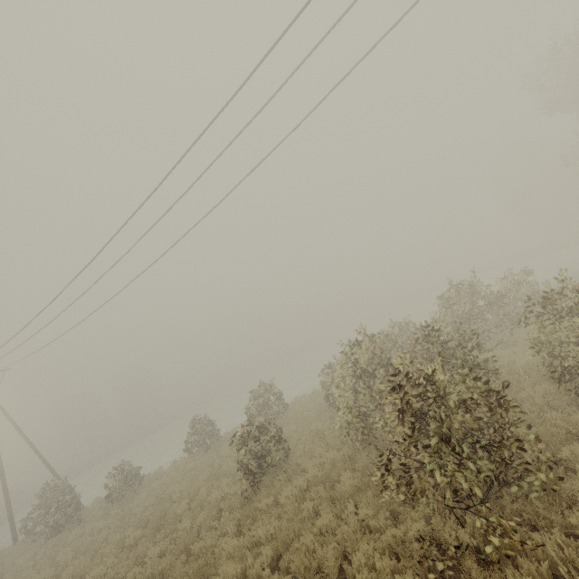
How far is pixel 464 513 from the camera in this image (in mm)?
5590

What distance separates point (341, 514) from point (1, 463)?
25581mm

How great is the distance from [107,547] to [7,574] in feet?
24.2

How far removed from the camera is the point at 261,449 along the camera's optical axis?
1170cm

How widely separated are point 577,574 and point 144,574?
10.6m

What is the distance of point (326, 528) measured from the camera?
743 cm

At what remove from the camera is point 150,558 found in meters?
9.69

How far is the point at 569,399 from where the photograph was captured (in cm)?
749

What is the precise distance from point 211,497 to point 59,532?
39.8ft

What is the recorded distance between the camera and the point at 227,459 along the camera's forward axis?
15477 mm

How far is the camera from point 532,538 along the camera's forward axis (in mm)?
4691

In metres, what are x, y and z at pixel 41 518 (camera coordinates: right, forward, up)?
(-15.67, 18.27, -14.47)

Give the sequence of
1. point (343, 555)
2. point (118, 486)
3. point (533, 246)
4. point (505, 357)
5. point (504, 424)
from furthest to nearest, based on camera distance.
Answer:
point (533, 246) → point (118, 486) → point (505, 357) → point (343, 555) → point (504, 424)

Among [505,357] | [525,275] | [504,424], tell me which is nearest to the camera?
[504,424]

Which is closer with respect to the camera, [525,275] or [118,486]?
[525,275]

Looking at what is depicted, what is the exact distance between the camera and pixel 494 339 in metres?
14.1

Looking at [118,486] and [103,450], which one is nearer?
[118,486]

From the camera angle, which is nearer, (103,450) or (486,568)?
(486,568)

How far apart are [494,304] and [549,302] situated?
19.7 feet
